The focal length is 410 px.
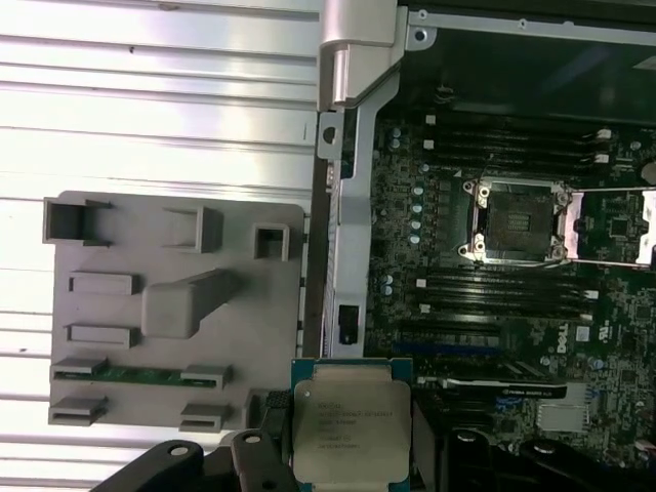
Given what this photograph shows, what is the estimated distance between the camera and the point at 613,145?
0.35m

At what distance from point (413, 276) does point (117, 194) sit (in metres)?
0.27

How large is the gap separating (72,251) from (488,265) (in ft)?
1.21

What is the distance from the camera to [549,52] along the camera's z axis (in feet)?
0.72

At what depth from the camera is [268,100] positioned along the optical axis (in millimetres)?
362

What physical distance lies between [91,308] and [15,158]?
0.15 m

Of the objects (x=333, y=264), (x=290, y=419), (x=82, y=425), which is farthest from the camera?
(x=82, y=425)

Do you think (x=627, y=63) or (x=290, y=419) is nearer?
(x=290, y=419)

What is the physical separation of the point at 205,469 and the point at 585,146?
38.5 centimetres

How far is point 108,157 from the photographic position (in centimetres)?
36.1

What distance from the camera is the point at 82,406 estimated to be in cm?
34.3

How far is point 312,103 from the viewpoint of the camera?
36.3cm

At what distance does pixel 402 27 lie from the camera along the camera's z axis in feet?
0.65

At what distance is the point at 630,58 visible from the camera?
226 millimetres

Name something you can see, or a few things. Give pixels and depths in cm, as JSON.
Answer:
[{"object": "motherboard socket", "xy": [518, 217], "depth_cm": 35.2}, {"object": "cpu", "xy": [350, 422], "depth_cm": 14.2}, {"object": "fixture tray", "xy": [165, 308], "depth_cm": 22.2}]

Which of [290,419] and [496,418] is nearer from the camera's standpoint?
[290,419]

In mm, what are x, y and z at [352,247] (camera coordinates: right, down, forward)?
(12, -2, 200)

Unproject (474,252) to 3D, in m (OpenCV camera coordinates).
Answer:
(0.127, 0.001, 0.352)
